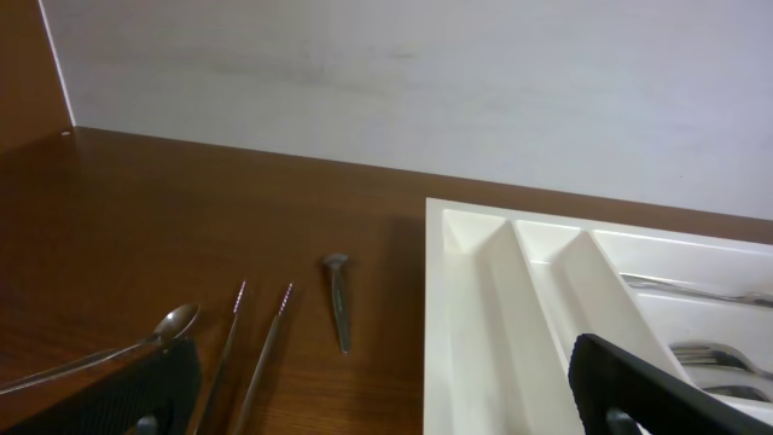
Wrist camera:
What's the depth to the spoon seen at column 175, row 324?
Approximately 30.3 centimetres

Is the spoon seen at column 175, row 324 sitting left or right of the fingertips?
Left

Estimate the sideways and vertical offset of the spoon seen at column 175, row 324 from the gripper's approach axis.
Left: 16.5 centimetres / down: 13.5 centimetres

